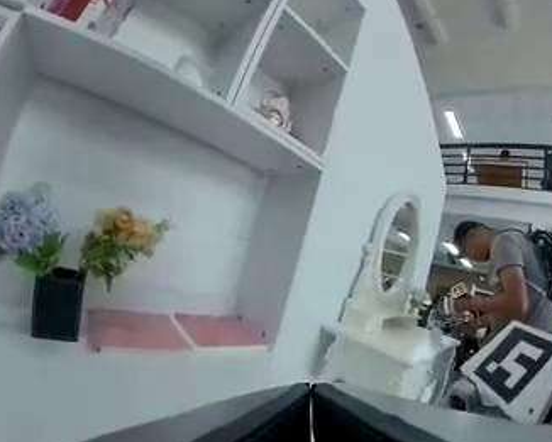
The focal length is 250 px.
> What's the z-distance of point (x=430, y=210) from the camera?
1.86 m from the camera.
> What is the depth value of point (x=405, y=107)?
Maybe 1.41 m.
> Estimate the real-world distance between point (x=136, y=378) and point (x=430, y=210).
I get 2.15 m.
